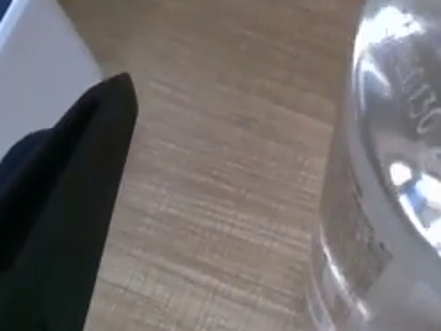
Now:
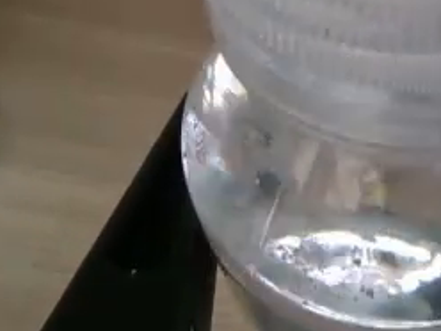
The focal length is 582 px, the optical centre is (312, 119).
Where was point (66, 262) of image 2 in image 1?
out of view
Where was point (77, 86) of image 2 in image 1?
[261, 93]
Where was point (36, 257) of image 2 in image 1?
out of view
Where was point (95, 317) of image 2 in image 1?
on the gripper
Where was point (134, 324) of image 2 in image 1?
on the gripper
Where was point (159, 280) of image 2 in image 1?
on the gripper
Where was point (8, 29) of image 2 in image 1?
out of view
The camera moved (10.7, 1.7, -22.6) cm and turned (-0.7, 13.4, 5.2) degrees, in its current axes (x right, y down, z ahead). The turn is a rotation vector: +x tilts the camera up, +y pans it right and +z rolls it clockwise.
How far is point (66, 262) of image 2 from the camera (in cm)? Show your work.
Same point in image 1: out of view, so can't triangulate
Estimated depth ≈ 39.1 cm
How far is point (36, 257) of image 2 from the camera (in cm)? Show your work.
Same point in image 1: out of view, so can't triangulate
Estimated depth ≈ 38.9 cm
